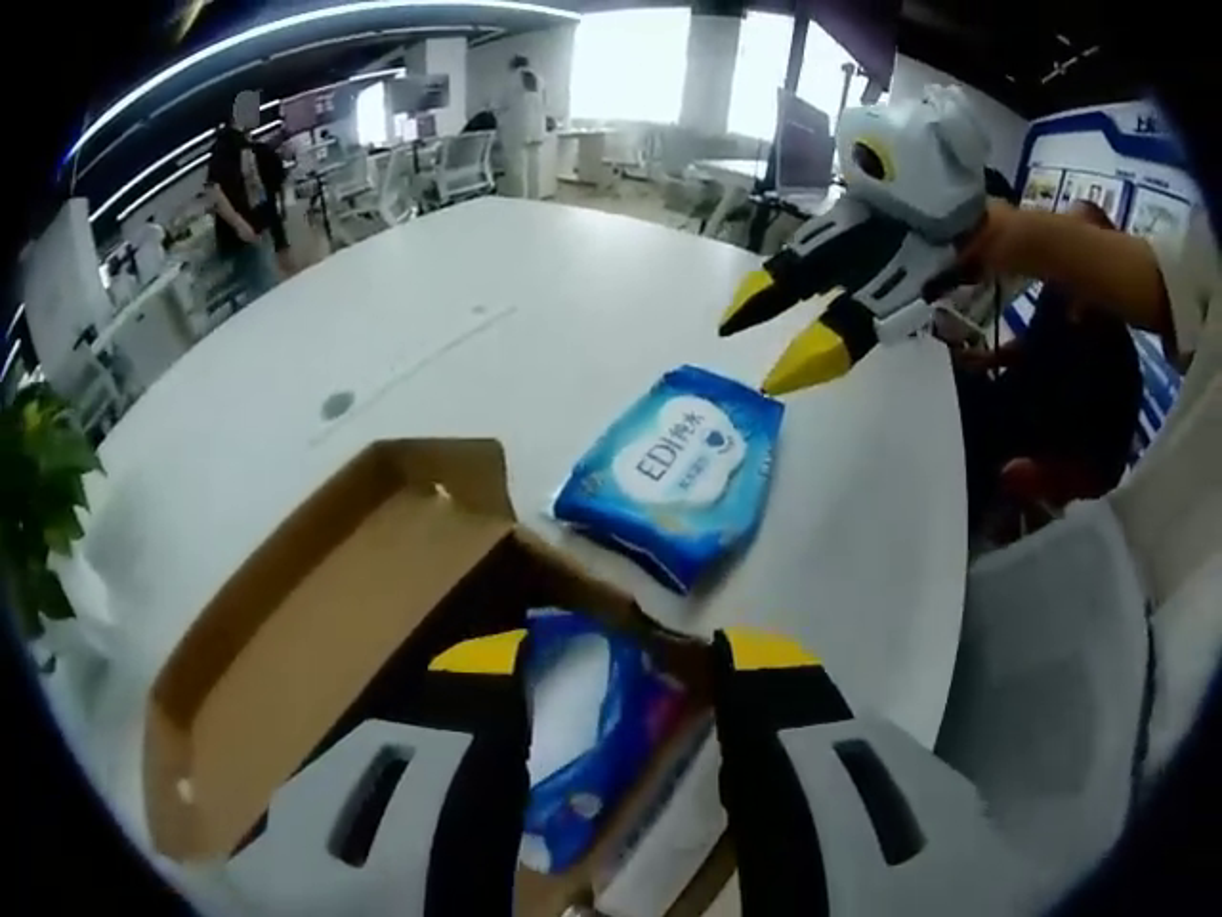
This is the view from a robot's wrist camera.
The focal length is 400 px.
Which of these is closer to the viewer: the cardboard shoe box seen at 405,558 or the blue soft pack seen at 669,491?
The cardboard shoe box.
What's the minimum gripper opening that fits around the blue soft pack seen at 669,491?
11.8 cm.
